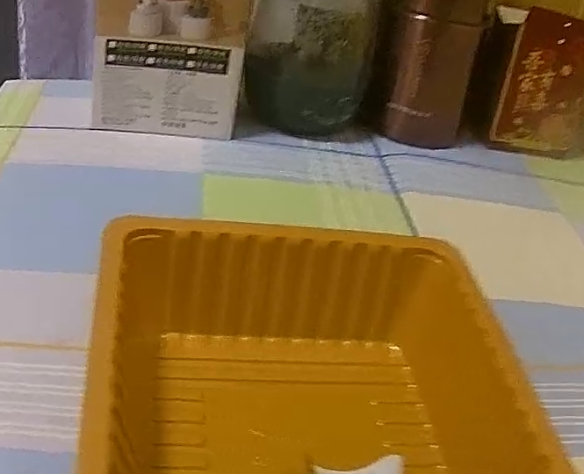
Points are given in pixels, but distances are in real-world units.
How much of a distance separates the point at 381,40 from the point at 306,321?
14.42 inches

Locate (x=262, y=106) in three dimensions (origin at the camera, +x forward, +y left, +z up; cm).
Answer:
(64.2, 2.8, 13.0)

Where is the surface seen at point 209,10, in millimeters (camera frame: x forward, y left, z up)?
(540, 68, 197)

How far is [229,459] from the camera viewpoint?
316 mm

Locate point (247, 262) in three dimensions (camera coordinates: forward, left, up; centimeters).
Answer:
(37.8, 2.6, -1.4)

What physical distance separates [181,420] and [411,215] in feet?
0.98

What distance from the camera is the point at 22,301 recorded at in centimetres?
38.6

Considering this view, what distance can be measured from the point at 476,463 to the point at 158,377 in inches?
7.05

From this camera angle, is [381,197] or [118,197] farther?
[381,197]

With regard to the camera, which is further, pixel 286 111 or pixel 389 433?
pixel 286 111

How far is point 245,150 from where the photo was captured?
60.1 cm

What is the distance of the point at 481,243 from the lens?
537 mm

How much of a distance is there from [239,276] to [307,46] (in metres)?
0.30

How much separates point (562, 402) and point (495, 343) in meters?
0.10

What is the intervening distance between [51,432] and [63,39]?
1381mm

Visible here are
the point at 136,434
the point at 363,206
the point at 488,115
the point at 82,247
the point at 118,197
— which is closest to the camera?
the point at 136,434

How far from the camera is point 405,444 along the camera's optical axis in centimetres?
34.5

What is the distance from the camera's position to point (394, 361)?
0.40m

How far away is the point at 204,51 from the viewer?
0.56 m

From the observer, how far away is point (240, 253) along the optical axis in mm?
374

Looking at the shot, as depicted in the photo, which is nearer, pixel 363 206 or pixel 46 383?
pixel 46 383

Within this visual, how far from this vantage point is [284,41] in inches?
23.73

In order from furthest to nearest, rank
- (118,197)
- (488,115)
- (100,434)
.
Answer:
(488,115), (118,197), (100,434)
